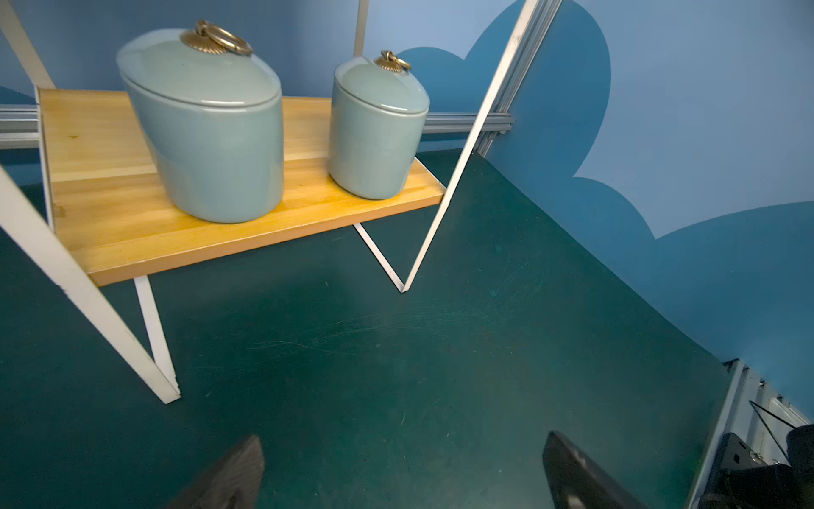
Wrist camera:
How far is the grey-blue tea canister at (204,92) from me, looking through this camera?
13.9 cm

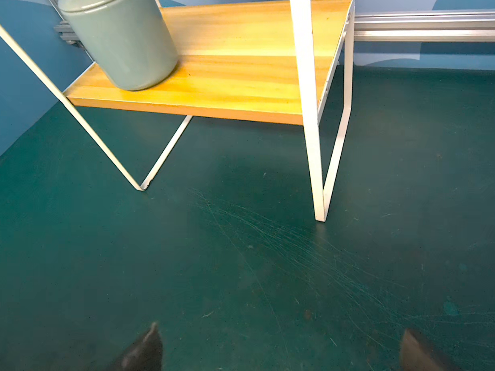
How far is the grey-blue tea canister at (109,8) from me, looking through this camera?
22.5 cm

